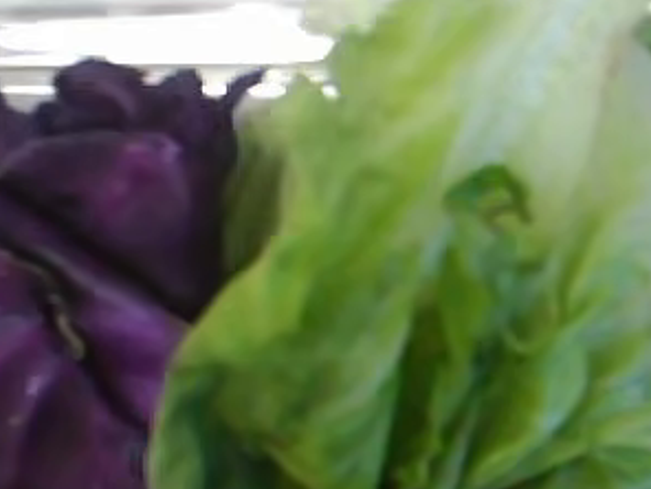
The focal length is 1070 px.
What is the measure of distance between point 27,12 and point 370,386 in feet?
0.344

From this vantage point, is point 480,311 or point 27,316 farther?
point 27,316

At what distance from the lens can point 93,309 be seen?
13.9cm

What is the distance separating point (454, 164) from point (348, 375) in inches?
0.86

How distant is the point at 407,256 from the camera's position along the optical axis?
99 mm

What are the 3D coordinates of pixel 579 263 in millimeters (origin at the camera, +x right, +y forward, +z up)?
(24, 102, -2)

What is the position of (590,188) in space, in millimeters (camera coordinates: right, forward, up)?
(26, 103, 5)

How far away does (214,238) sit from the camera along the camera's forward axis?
0.146 m

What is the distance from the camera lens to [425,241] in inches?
3.90

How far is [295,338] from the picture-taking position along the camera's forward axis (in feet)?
0.322

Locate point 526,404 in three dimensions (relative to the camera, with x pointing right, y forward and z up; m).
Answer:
(0.019, 0.101, -0.015)

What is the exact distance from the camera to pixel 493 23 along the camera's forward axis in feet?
0.341

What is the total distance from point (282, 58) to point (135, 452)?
0.068 m

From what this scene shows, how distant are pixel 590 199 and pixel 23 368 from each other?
0.074 metres

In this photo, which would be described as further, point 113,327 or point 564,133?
point 113,327

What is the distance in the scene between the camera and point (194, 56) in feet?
0.566

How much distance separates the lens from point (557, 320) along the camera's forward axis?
10.1cm

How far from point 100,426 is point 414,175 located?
2.35 inches

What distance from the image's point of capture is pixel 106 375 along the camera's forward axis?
0.139 metres
